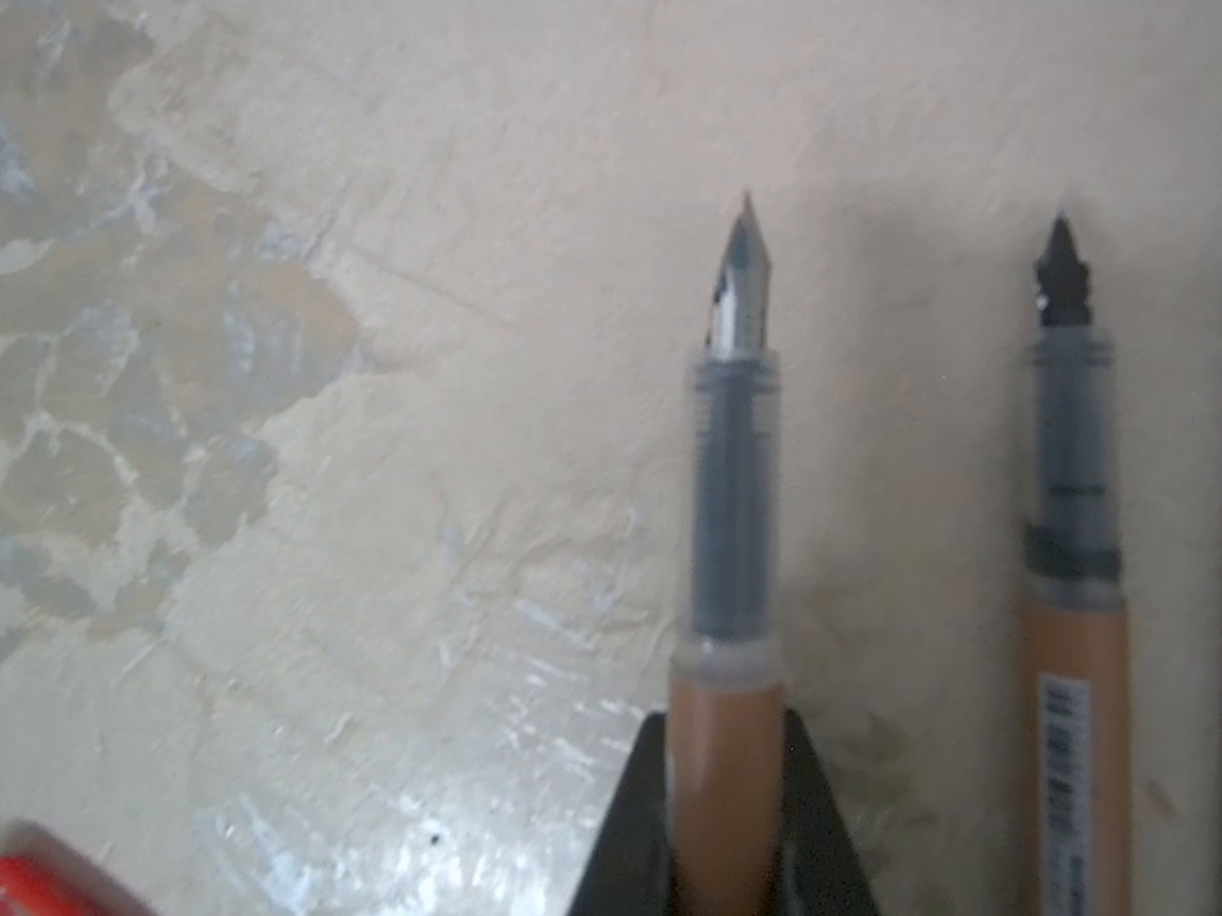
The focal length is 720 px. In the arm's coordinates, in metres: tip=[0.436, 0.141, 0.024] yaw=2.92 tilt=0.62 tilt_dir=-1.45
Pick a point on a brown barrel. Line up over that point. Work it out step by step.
Brown barrel: pixel (724, 704)
Spot straight below the gripper: (722, 743)
Offset right in the image ≈ 0.008 m
Offset up in the image ≈ 0.016 m
Image right, in the arm's axes = (cos(yaw), sin(yaw)) = (cos(2.92), sin(2.92)) = (-0.976, 0.220)
Image up, in the arm's axes = (-sin(yaw), cos(yaw)) = (-0.220, -0.976)
Move = offset right × image right + offset up × image up = 0.008 × (-0.976, 0.220) + 0.016 × (-0.220, -0.976) = (-0.011, -0.014) m
New position = tip + move = (0.436, 0.141) + (-0.011, -0.014) = (0.425, 0.127) m
Distance to move = √((-0.011)² + (-0.014)²) = 0.018 m
Lined up before moving (within 0.02 m)? 0.018 < 0.02, so yes
